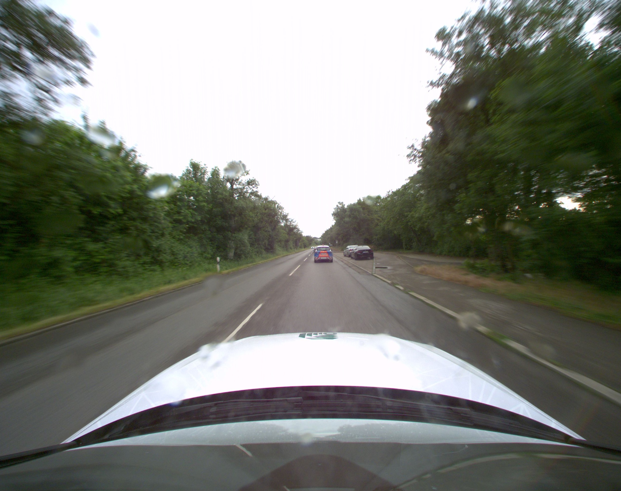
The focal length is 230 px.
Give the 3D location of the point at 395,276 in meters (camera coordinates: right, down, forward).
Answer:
(3.80, 1.47, 10.88)

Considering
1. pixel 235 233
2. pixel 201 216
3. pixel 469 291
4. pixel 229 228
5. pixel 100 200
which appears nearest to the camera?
pixel 469 291

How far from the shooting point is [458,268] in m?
12.6

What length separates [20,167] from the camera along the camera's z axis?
6.10 metres

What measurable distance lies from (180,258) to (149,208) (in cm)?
389

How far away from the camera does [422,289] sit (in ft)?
24.6

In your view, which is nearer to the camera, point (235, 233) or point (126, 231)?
point (126, 231)

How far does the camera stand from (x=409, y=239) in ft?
142

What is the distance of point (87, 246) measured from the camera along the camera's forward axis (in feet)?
32.9

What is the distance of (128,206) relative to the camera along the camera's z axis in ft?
40.6

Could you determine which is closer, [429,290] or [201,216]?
[429,290]

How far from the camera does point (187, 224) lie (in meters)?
18.6

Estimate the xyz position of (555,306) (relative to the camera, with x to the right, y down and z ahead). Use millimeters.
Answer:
(5121, 1296, 4934)

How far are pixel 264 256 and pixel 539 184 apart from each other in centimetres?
3124

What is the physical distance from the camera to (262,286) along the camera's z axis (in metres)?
9.29

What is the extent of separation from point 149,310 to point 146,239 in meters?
8.88

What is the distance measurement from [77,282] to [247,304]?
7.47 meters

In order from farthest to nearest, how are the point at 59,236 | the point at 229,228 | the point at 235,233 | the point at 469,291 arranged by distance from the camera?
the point at 235,233
the point at 229,228
the point at 59,236
the point at 469,291

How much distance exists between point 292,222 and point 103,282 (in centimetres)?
5706

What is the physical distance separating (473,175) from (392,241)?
1890 inches

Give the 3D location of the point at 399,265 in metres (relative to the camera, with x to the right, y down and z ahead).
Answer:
(5.53, 1.39, 15.24)

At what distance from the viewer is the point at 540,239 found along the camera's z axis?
6617 mm

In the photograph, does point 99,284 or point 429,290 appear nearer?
point 429,290
